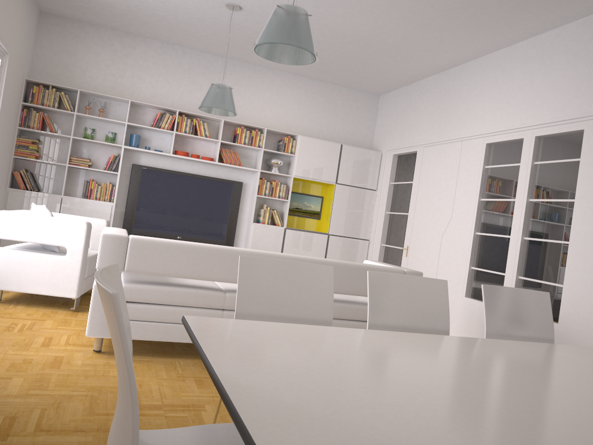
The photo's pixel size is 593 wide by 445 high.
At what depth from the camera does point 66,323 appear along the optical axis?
4313 mm

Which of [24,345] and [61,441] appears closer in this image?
[61,441]

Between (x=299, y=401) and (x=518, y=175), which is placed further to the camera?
(x=518, y=175)

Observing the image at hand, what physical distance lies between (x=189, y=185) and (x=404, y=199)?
11.5 feet

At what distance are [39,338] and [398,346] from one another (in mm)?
2992

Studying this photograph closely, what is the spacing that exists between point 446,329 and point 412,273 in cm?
175

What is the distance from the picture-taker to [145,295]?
12.0ft

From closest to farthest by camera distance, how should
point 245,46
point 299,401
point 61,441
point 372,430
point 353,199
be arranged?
point 372,430, point 299,401, point 61,441, point 245,46, point 353,199

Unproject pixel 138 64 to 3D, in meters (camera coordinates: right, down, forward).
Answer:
(-2.33, -2.18, 7.58)

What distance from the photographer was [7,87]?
5.91 metres

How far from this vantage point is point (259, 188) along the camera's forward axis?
7912 millimetres

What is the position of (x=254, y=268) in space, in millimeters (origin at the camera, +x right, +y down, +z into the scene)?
(-194, 262, 2367)

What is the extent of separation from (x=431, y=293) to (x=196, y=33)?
5.69 metres

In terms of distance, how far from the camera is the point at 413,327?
2596 mm

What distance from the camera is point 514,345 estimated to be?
88.1 inches

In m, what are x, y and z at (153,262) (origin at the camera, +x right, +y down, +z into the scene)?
(-1.02, 0.36, 3.66)

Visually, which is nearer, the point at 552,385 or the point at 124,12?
the point at 552,385

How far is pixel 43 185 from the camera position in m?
7.13

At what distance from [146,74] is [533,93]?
17.3ft

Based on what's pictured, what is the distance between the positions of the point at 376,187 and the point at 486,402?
7.27 meters

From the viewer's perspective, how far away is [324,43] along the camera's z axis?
6.75m

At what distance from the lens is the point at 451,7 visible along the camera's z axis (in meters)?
5.20

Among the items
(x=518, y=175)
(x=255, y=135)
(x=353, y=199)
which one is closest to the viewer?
(x=518, y=175)
